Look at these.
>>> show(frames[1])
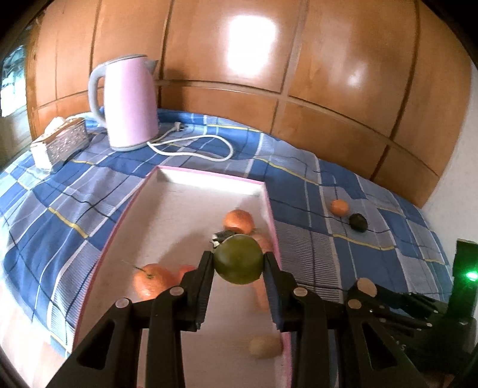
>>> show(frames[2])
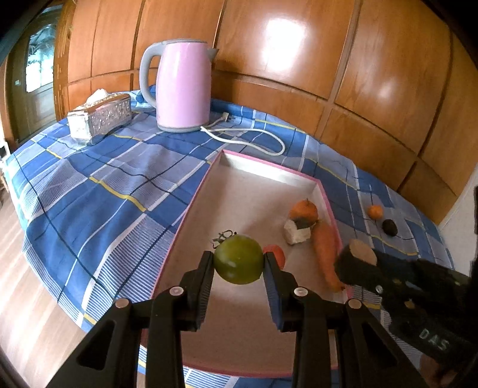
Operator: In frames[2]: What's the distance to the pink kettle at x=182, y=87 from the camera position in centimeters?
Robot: Somewhere near 33.6 cm.
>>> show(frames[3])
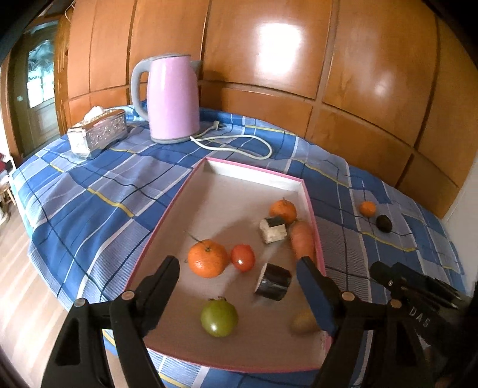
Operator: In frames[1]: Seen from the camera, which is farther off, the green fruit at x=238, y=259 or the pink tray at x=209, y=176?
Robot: That would be the pink tray.
